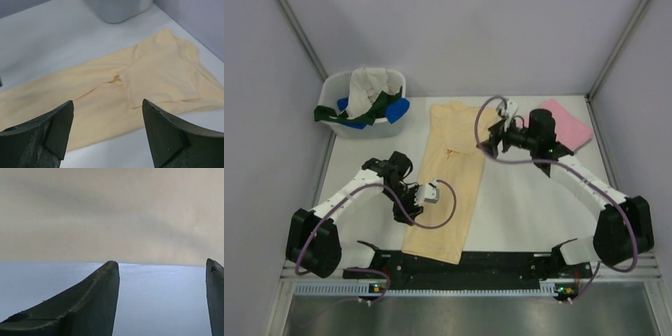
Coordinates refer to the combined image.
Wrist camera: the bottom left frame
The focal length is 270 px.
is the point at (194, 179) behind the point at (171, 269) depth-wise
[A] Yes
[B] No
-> B
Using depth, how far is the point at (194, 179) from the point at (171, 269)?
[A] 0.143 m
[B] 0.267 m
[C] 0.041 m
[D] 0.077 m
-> D
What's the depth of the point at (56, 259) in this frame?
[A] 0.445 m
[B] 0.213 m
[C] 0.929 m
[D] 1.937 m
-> B
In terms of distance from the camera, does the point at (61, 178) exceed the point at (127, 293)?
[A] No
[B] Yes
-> A
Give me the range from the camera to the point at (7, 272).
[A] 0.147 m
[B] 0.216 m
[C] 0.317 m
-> B
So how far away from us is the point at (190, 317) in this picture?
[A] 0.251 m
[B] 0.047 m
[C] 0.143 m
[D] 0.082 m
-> A
